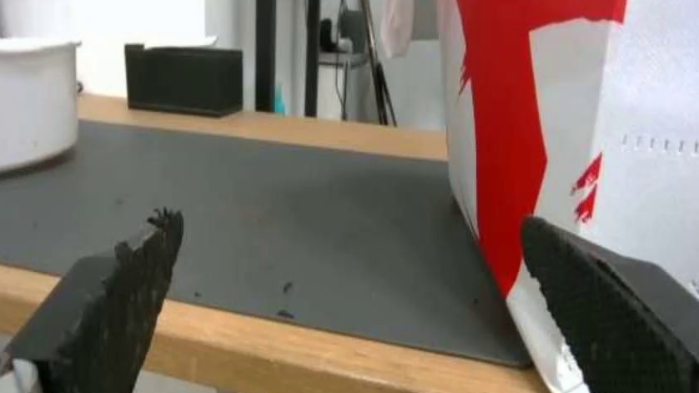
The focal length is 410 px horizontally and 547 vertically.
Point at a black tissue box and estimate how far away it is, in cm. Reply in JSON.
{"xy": [173, 80], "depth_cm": 78.7}
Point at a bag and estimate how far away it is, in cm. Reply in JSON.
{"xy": [578, 34], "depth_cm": 18.0}
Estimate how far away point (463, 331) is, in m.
0.259
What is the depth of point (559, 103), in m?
0.191
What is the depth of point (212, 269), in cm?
30.6
